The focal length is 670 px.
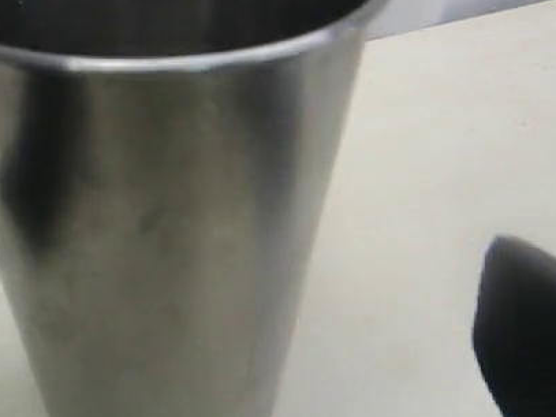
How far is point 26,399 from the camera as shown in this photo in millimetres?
218

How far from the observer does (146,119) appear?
0.097 meters

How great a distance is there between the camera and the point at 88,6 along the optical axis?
15.8 centimetres

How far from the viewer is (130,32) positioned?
16.5cm

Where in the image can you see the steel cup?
(153,175)

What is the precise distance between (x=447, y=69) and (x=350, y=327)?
0.687 ft

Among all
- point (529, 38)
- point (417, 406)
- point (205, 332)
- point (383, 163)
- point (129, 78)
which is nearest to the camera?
point (129, 78)

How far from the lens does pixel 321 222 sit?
11.35 inches

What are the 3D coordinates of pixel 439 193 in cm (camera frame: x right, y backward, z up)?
(7.1, -30.7, 0.7)

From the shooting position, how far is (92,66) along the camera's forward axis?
0.293 feet

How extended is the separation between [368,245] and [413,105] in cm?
11.6

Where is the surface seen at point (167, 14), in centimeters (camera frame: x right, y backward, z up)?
(-2.8, -16.5, 4.9)

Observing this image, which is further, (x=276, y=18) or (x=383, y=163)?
(x=383, y=163)

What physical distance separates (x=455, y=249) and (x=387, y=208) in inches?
1.32

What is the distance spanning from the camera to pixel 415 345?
0.794 feet

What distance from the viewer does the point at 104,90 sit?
0.302 feet

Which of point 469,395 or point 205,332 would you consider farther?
point 469,395
